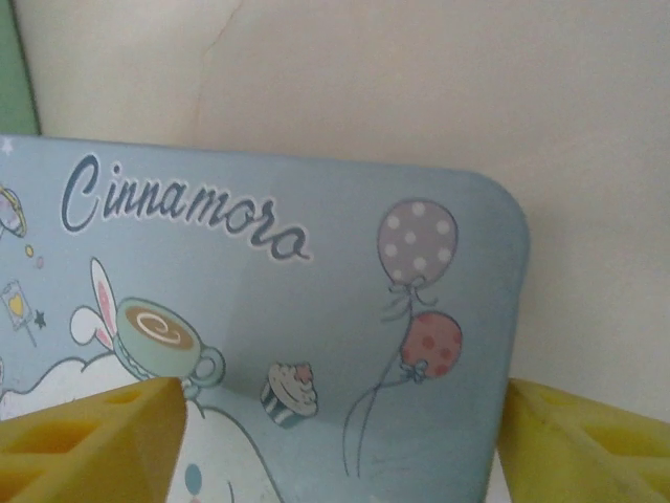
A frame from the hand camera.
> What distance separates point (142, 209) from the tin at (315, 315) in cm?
5.5 centimeters
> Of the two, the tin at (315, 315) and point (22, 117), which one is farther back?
point (22, 117)
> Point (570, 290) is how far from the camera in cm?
13.5 centimeters
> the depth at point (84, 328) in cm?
11.8 centimeters
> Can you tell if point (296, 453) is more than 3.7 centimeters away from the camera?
yep
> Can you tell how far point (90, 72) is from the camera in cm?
22.5 centimeters
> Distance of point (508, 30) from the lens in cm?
14.1 centimeters
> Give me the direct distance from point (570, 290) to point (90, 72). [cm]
25.6 centimeters
